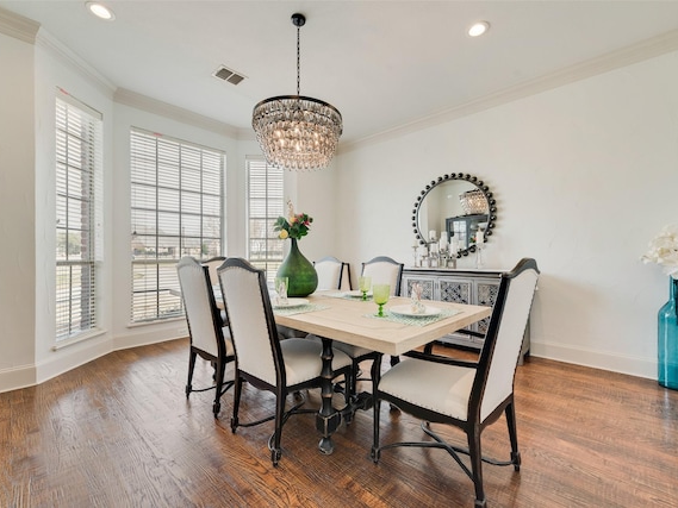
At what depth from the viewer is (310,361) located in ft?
5.82

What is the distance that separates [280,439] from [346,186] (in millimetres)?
3955

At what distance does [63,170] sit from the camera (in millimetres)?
3017

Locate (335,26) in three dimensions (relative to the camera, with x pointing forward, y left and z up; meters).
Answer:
(2.41, 0.02, 1.71)

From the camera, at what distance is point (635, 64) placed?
2653 mm

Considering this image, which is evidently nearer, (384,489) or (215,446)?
(384,489)

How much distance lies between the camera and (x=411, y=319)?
157 cm

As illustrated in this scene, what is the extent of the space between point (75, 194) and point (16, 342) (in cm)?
141

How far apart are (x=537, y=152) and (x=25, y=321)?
15.7ft

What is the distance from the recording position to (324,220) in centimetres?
502

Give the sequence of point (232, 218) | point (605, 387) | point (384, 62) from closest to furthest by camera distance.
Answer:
point (605, 387) → point (384, 62) → point (232, 218)

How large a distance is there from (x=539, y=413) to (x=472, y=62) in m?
2.88

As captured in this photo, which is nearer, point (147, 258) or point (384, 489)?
point (384, 489)

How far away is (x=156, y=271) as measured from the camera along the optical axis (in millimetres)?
3915

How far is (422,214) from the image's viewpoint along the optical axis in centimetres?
409

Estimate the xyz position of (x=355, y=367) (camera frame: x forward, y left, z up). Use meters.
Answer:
(2.08, -0.11, -0.74)

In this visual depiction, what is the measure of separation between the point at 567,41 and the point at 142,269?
187 inches

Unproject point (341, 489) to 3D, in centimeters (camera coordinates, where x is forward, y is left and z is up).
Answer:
(143, -1, -105)

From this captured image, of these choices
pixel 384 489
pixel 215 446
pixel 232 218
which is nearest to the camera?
pixel 384 489

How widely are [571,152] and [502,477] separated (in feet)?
9.38

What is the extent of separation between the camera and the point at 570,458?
160 centimetres

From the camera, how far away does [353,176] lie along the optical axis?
16.2 ft

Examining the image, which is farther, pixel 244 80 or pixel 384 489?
pixel 244 80
